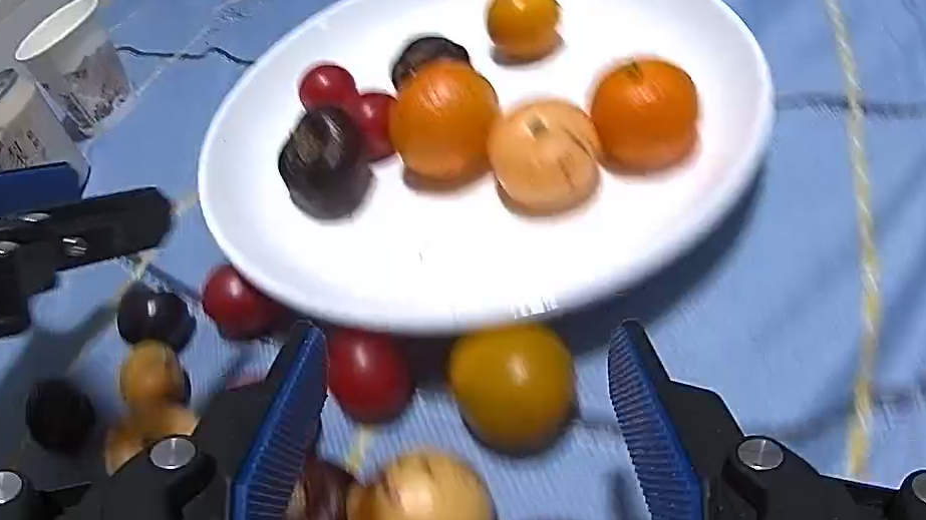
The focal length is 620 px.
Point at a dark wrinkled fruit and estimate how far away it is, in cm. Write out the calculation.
Position in the image: (324, 166)
Edge pixels: (310, 109), (335, 217)
Size in pixels = √((335 - 310)² + (217 - 109)²) = 111 px
Actual size ≈ 4.8 cm
Distance from the camera = focal length × actual size / size in pixels = 620 × 4.8 / 111 = 26.8 cm
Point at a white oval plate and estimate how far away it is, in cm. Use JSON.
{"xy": [418, 262], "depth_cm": 23.3}
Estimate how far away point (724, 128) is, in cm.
23.5
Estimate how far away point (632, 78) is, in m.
0.227
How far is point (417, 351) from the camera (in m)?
0.212
